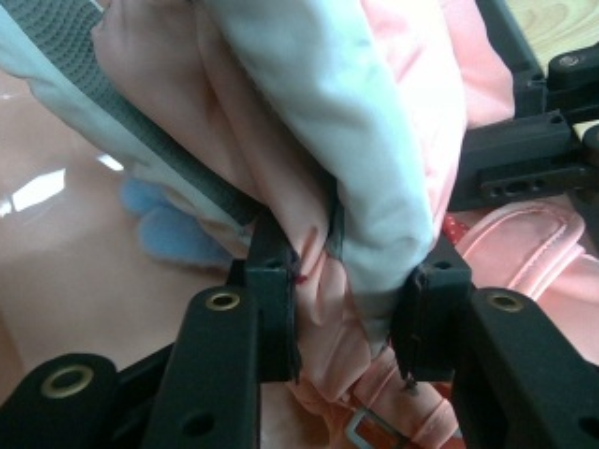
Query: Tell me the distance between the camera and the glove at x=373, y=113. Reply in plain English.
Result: From where the picture was taken, the glove at x=373, y=113 is about 6.2 cm away.
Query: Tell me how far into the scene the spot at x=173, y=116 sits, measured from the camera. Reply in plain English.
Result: The depth of the spot at x=173, y=116 is 8.2 cm.
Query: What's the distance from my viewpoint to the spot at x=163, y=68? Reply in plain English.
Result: The spot at x=163, y=68 is at a depth of 7.8 cm.
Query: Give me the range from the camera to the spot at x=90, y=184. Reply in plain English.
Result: The spot at x=90, y=184 sits 15.8 cm from the camera.
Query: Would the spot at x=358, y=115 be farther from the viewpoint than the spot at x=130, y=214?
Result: no
